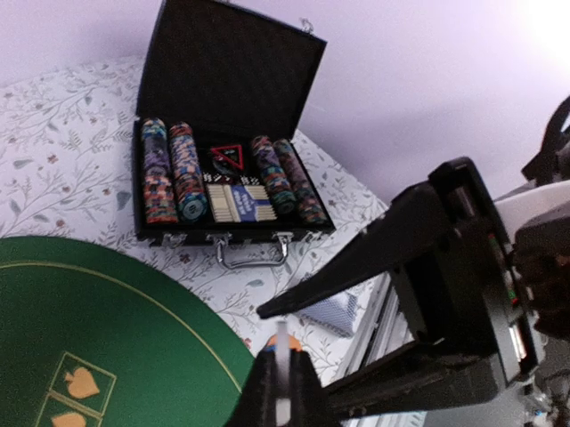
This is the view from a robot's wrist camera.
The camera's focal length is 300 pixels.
**How much farther away does point column 370, row 64 sit than point column 336, row 311? I need it in meters. Tell me briefly.**
0.218 meters farther.

**How much farther away does point column 225, row 53 sit than point column 95, row 358? I need it in meters. Tell me briefly.**
0.202 meters farther.

**How much farther away does point column 152, row 68 sit than point column 396, row 411? I need it in meters. Tell me briefly.**
0.294 meters farther.

